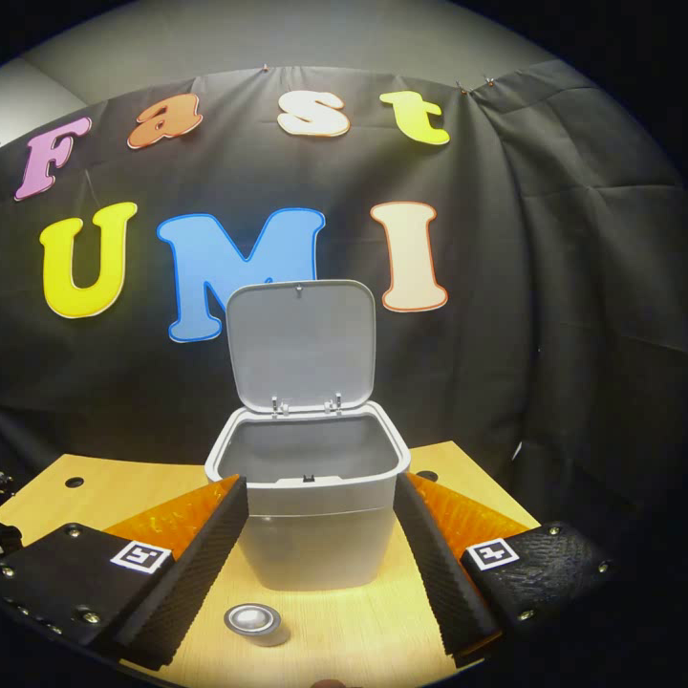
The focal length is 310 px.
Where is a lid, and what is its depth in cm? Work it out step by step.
Location: (298, 323)
Endpoints: (230, 350), (374, 341)
Apparent span = √((374 - 230)² + (350 - 341)²) = 144 px
Real span ≈ 19.4 cm
Depth = focal length × real span / apparent span = 310 × 19.4 / 144 = 41.8 cm
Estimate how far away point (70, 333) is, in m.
0.52
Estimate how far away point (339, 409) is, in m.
0.43
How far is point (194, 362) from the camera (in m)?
0.63
